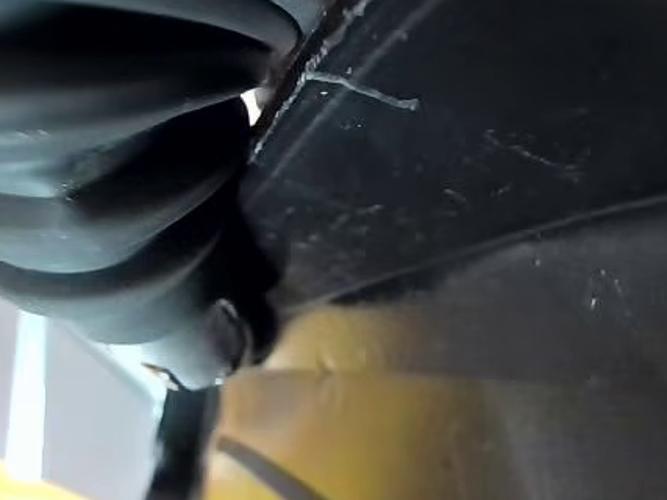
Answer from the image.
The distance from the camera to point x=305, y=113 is 0.068 m.
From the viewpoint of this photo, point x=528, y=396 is 0.052 m away.
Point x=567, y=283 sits 0.051 m from the camera.
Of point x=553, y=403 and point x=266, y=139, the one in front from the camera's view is point x=553, y=403.
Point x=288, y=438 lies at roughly 0.086 m from the camera.
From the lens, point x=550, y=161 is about 0.053 m away.
